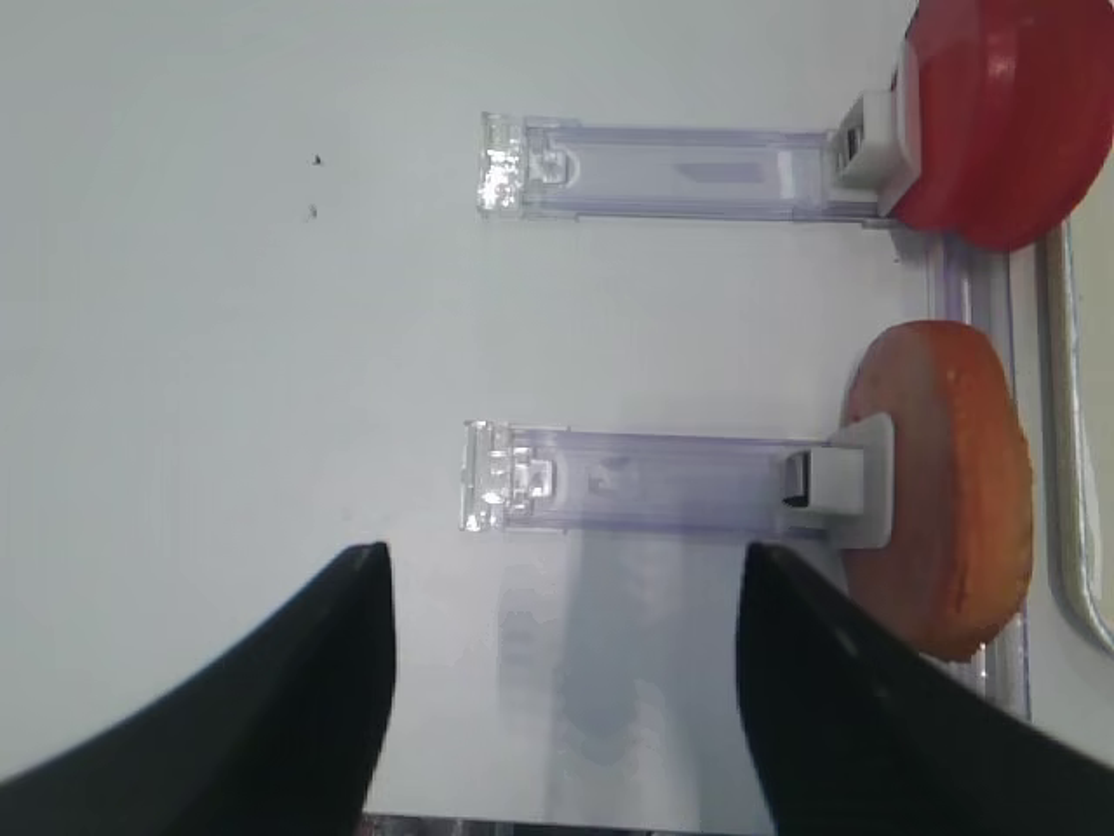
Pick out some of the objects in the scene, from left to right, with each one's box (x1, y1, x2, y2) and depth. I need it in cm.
1. clear plastic rail: [460, 421, 823, 536]; 29.8 cm
2. clear plastic rail: [477, 113, 879, 223]; 31.8 cm
3. red plastic toy: [893, 0, 1114, 249]; 23.6 cm
4. beige tray: [1043, 164, 1114, 655]; 30.8 cm

